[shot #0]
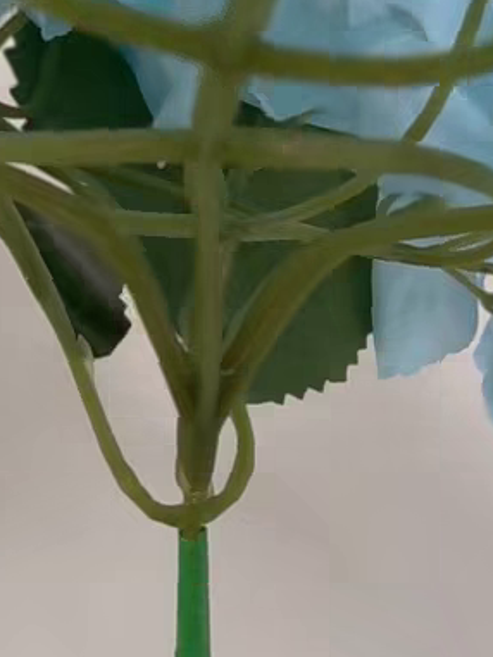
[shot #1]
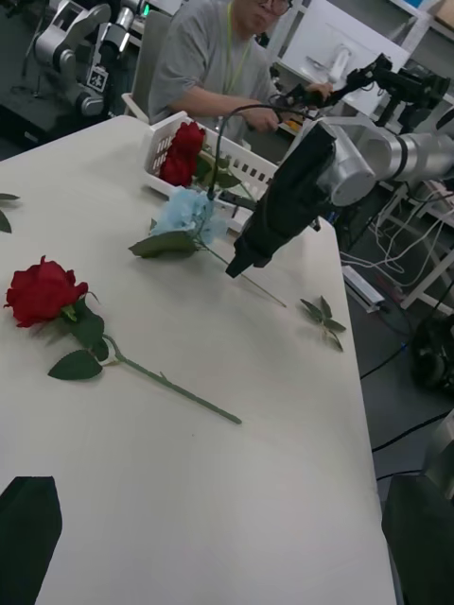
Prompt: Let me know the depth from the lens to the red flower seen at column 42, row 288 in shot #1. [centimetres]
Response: approximately 40.1 cm

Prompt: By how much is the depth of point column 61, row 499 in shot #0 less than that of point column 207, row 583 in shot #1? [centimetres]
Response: 5.1 cm

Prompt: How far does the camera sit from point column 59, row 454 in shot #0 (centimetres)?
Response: approximately 27.2 cm

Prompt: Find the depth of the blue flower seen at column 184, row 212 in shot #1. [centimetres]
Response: approximately 61.0 cm

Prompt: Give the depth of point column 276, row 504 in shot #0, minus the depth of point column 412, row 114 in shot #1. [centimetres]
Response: -85.0 cm

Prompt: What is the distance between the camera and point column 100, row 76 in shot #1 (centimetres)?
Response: approximately 184.4 cm

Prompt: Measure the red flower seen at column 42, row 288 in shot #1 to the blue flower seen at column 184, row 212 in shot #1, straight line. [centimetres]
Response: approximately 28.2 cm

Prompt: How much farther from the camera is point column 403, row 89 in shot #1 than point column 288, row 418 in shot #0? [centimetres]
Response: 87.8 cm

